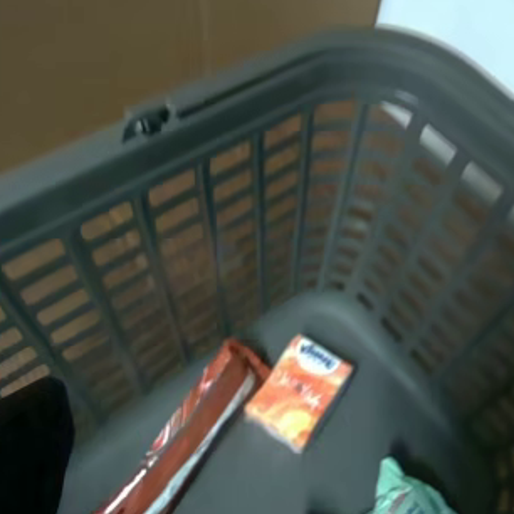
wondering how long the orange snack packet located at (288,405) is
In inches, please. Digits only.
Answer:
2.9
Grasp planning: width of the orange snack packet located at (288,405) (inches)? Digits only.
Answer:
1.9
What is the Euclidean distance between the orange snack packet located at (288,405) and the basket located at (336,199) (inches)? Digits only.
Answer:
6.1
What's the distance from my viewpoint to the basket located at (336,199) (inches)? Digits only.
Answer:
15.2
